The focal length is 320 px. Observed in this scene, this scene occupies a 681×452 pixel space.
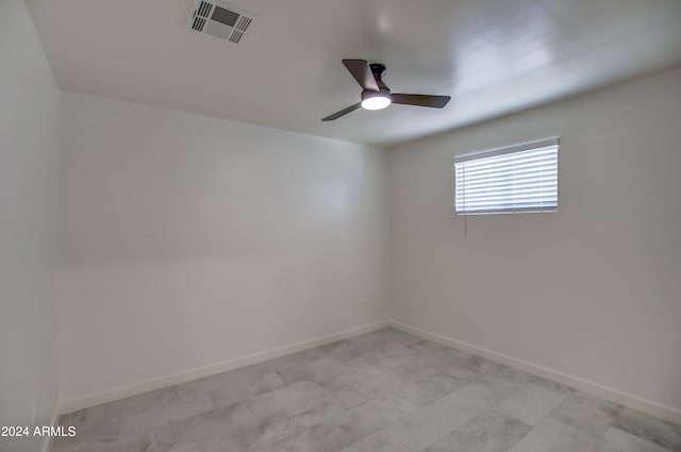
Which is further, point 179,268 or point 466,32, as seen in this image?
point 179,268

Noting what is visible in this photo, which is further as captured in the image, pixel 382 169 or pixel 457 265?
pixel 382 169

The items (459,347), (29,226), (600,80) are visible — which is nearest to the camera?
(29,226)

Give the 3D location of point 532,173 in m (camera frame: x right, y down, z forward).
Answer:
(1.88, -0.51, 3.15)

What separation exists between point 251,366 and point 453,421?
2.05 meters

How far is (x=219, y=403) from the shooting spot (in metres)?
2.69

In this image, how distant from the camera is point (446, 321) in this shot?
397 centimetres

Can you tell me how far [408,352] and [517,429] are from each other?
1511mm

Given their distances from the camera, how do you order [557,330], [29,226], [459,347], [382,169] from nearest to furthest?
[29,226], [557,330], [459,347], [382,169]

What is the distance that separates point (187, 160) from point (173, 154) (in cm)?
13

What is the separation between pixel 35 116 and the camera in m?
1.94

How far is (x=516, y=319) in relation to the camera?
329cm

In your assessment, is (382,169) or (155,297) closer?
(155,297)

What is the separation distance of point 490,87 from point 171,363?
374 centimetres

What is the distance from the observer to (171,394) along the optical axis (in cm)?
284

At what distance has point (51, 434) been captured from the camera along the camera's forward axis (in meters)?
2.21

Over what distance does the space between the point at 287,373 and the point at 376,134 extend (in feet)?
9.44

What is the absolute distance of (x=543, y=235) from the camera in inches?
121

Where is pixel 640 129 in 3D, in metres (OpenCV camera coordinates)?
(2.35, -0.76, 2.52)

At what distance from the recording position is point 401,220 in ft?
15.0

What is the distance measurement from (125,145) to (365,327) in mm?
3487

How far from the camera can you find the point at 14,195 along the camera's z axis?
5.11ft

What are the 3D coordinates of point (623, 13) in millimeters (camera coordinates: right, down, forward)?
(1523, -1148, 1734)
